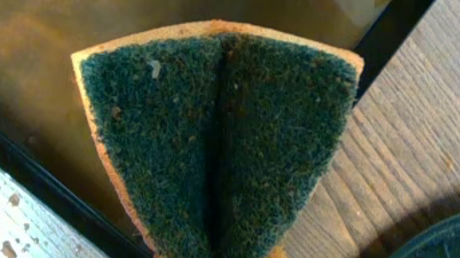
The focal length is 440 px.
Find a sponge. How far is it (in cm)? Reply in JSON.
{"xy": [218, 96], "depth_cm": 8.2}
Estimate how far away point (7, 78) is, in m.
0.22
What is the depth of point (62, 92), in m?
0.23
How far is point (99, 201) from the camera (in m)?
0.23
